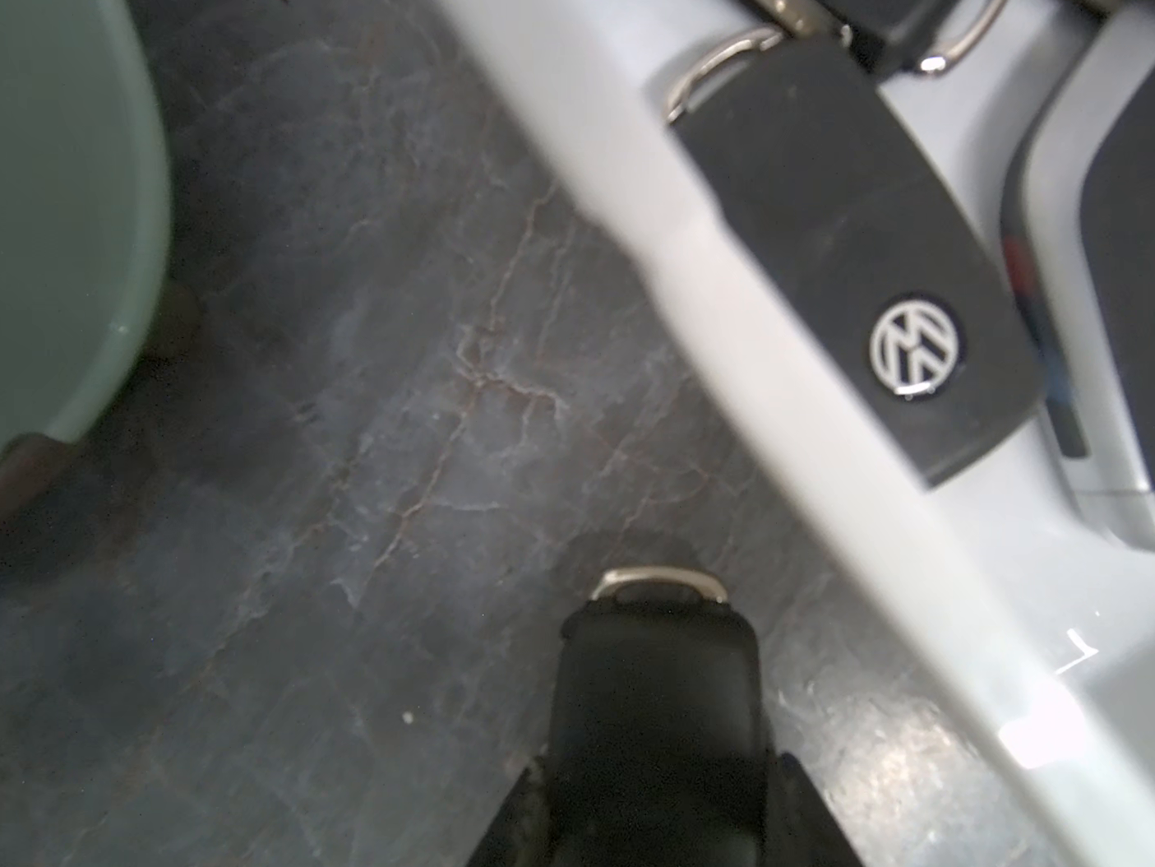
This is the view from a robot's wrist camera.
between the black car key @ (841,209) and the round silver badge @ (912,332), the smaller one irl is the round silver badge.
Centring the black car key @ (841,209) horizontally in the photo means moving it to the left.
